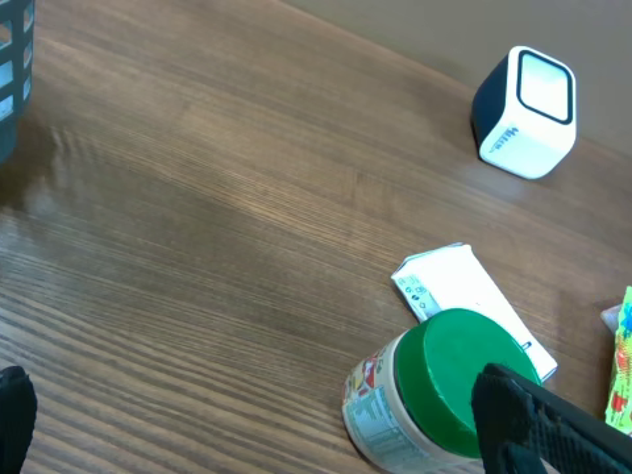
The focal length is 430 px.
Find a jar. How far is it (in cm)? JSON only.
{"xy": [408, 420], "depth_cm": 19.8}
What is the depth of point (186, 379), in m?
0.238
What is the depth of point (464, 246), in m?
0.336
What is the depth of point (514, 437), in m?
0.078
